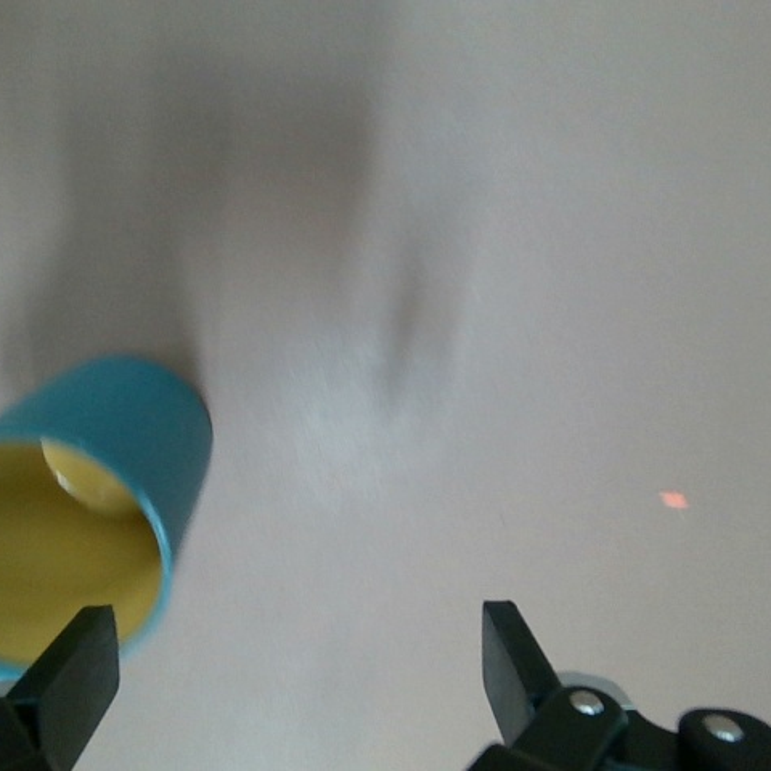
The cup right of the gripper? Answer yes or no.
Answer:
No
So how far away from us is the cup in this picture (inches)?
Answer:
9.8
